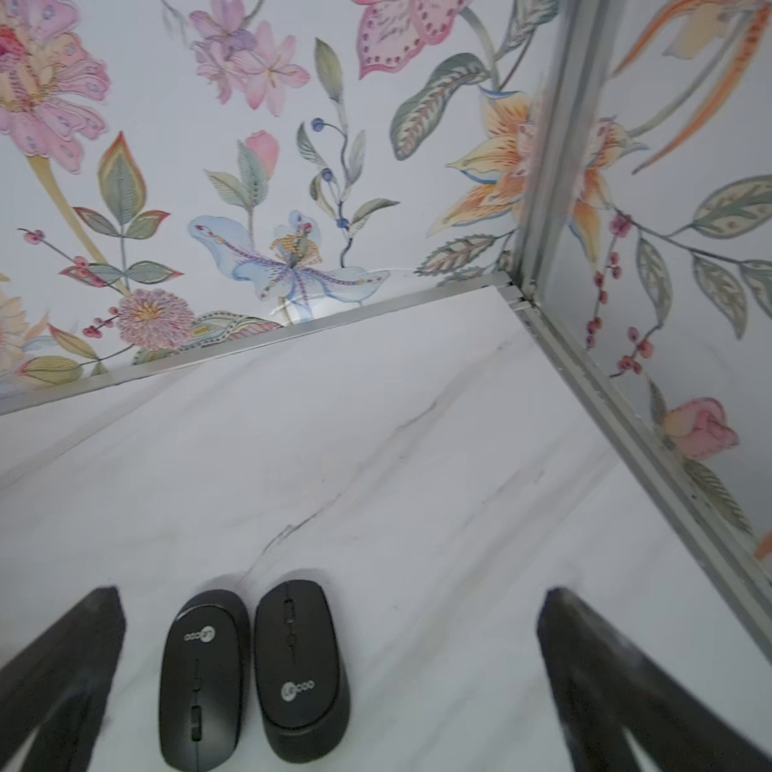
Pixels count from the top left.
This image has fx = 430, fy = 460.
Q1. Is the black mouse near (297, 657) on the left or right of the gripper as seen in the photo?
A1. left

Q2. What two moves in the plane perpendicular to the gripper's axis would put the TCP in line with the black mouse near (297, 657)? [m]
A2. left 0.022, then down 0.197

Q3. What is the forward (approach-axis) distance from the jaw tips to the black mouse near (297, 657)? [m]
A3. 0.113

